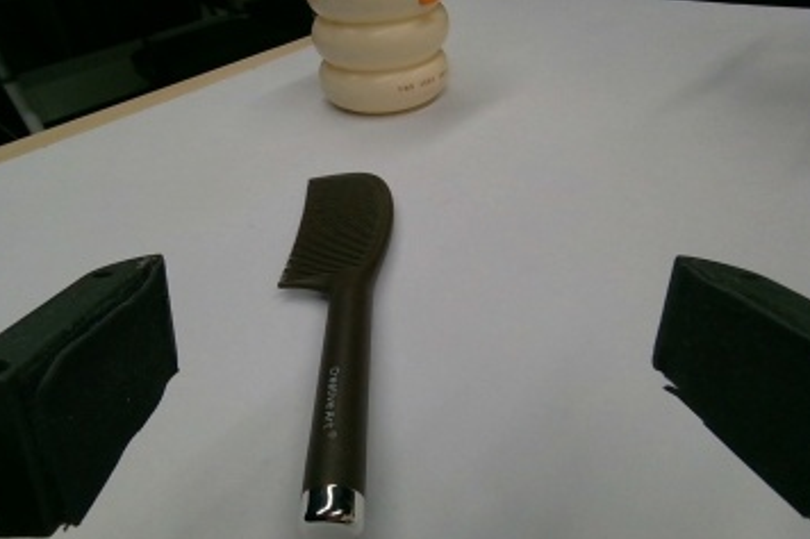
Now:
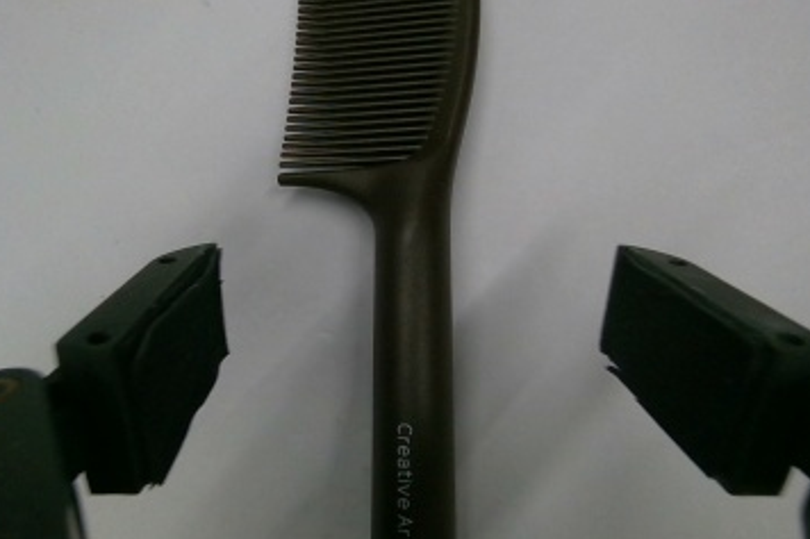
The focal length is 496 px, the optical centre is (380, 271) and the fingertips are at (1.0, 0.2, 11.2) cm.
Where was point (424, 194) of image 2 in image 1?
[357, 280]
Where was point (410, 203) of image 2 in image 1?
[349, 285]
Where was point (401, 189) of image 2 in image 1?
[344, 278]
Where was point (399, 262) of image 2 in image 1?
[339, 307]
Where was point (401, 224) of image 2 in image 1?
[343, 292]
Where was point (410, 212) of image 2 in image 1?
[348, 289]
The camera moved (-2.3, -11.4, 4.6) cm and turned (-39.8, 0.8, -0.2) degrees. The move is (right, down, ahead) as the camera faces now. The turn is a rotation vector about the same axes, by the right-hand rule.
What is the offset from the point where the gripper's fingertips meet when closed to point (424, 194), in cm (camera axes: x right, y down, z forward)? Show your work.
Same point in image 1: (357, 280)
Lens distortion: small
With the camera's turn undone = (357, 280) rotated by (39.8, -0.8, 0.2) degrees = (343, -128)
Disparity in y = -128 - 194 = -322 px
Pixels from centre = -128 - 271 = -399 px
Depth = (focal length * move down - pixels from centre * move ahead) / disparity = (496 * (-11.4) - (-399) * 4.6) / (-322) = (-5654.4 - (-1835.4)) / (-322) = -3819 / (-322) = 11.9 cm
Right of the camera = (x - centre x) * depth / focal length = (424 - 380) * 11.9 / 496 = 1.1 cm
Down from the camera = (y - centre y) * depth / focal length = (194 - 271) * 11.9 / 496 = -1.8 cm
Offset = (right, down, depth) - fingertips = (1.1, -1.8, 11.9) - (1.0, 0.2, 11.2) = (0.1, -2.0, 0.7) cm
Between the fingers? maybe
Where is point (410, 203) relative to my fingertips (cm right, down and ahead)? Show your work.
Same point in image 1: (349, 285)
Lens distortion: small
With the camera's turn undone = (349, 285) rotated by (39.8, -0.8, 0.2) degrees = (333, -120)
Disparity in y = -120 - 203 = -323 px
Pixels from centre = -120 - 271 = -391 px
Depth = (focal length * move down - pixels from centre * move ahead) / disparity = (496 * (-11.4) - (-391) * 4.6) / (-323) = (-5654.4 - (-1798.6)) / (-323) = -3855.8 / (-323) = 11.9 cm
Right of the camera = (x - centre x) * depth / focal length = (410 - 380) * 11.9 / 496 = 0.7 cm
Down from the camera = (y - centre y) * depth / focal length = (203 - 271) * 11.9 / 496 = -1.6 cm
Offset = (right, down, depth) - fingertips = (0.7, -1.6, 11.9) - (1.0, 0.2, 11.2) = (-0.3, -1.8, 0.7) cm
Between the fingers? maybe
